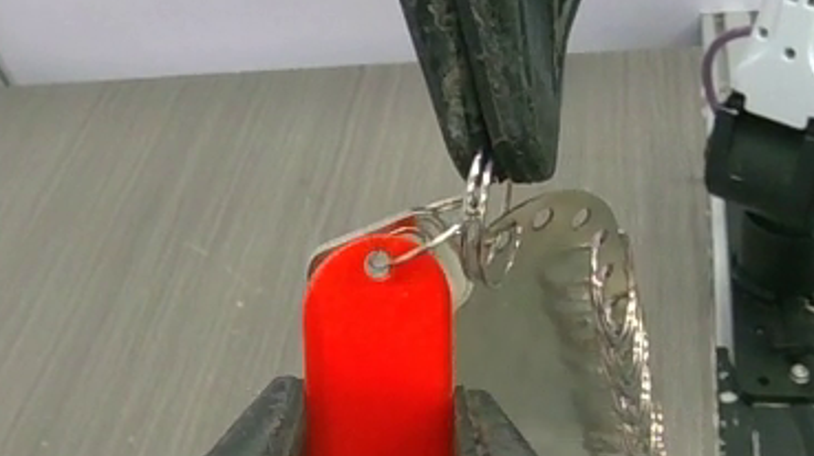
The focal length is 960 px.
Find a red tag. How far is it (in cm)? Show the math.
Position in the image: (380, 309)
Edge pixels: (307, 397), (451, 397)
Size in pixels = 451 - 307 = 144 px
Real size: about 2.0 cm
Distance from the camera = focal length * real size / size in pixels = 960 * 2.0 / 144 = 13.3 cm
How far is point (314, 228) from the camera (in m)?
0.741
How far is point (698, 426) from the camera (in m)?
0.553
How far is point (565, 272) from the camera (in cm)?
16.5
